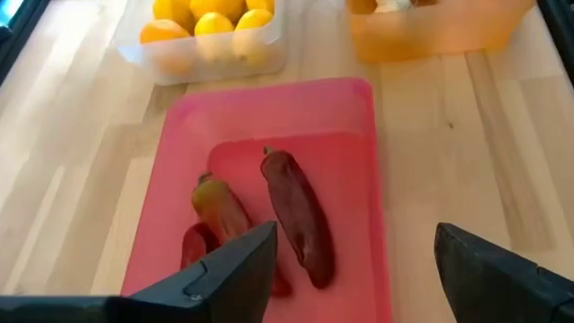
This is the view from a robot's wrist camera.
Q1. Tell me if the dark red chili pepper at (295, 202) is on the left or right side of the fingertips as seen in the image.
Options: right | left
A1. left

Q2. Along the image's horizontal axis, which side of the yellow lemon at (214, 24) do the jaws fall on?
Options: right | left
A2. right

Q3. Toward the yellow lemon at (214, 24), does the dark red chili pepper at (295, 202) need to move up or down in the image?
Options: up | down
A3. up

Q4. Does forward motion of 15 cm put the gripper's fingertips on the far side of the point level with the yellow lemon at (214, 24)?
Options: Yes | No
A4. No

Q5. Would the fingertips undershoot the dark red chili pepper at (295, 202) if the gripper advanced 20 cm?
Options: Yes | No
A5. No

